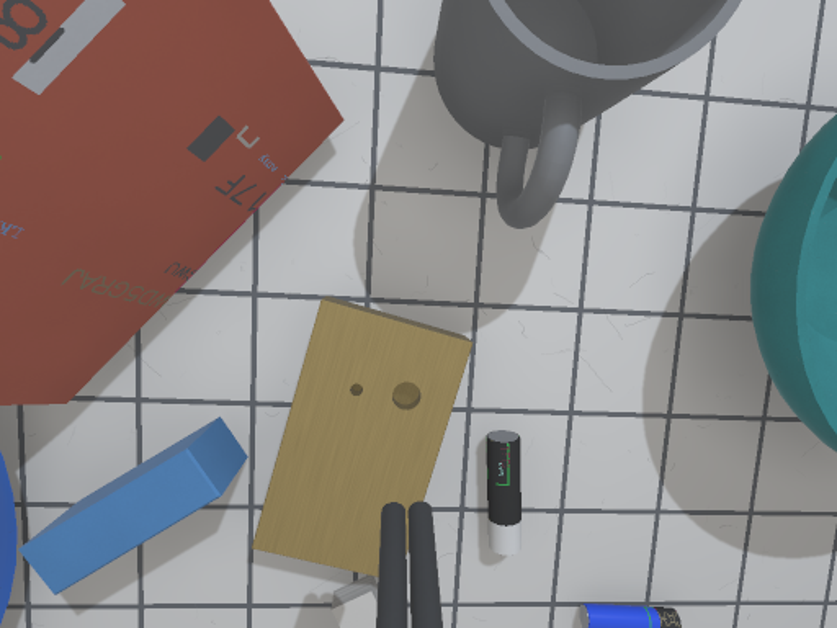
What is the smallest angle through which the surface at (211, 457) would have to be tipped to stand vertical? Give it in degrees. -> 0
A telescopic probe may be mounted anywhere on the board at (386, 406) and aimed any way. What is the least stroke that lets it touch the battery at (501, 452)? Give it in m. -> 0.02
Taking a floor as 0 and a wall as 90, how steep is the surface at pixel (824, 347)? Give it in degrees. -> 25
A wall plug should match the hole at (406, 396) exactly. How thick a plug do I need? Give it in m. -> 0.01
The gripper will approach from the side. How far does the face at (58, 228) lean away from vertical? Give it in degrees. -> 23
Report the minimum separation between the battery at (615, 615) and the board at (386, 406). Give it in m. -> 0.09
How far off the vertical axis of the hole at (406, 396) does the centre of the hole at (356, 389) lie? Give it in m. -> 0.02
